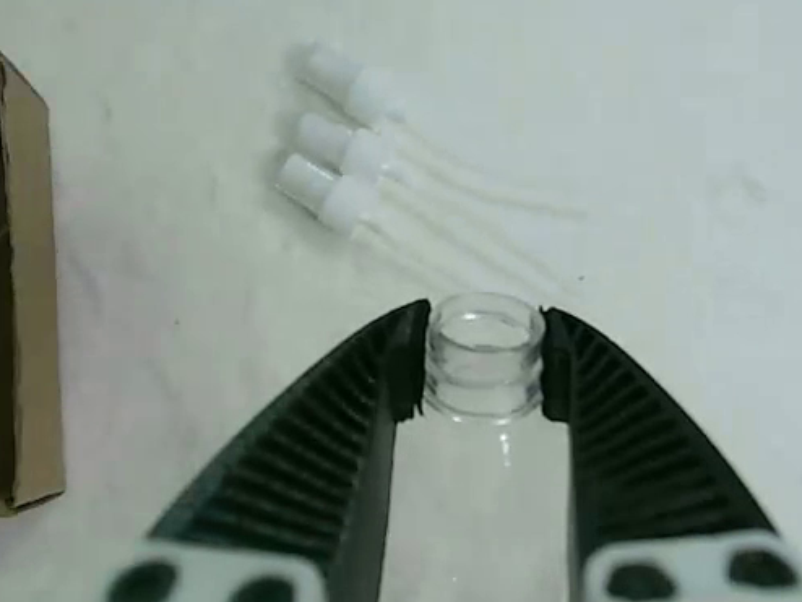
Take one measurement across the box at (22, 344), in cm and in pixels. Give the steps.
Real span ~ 15.8 cm
Edge pixels: (22, 77), (22, 510)
Span in pixels = 510 - 77 = 433 px
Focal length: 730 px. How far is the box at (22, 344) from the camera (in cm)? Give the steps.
Depth = focal length * real span / span in pixels = 730 * 15.8 / 433 = 26.6 cm
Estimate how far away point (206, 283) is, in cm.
30.0
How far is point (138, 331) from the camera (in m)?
0.29
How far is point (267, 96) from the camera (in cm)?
32.5
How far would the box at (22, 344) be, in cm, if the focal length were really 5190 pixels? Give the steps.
Depth = focal length * real span / span in pixels = 5190 * 15.8 / 433 = 189.4 cm
